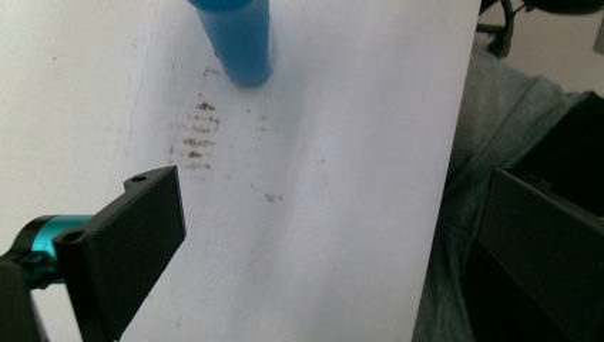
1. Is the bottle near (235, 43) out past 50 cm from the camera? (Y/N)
N
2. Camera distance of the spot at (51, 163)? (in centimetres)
approx. 27.7 cm
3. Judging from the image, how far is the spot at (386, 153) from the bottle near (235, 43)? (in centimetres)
approx. 17.0 cm
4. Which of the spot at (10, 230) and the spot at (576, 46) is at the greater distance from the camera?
the spot at (576, 46)
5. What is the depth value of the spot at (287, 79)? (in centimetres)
approx. 28.9 cm
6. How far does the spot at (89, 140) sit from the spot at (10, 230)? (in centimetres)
approx. 10.5 cm
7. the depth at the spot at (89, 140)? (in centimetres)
approx. 27.9 cm
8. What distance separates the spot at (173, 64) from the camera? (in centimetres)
approx. 28.4 cm
